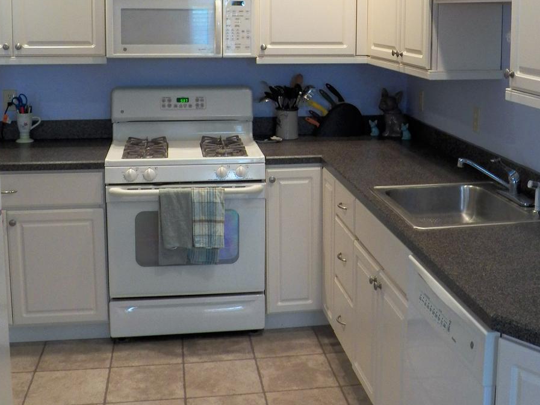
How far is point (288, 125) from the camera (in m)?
4.051
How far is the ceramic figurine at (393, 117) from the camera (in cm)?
418.9
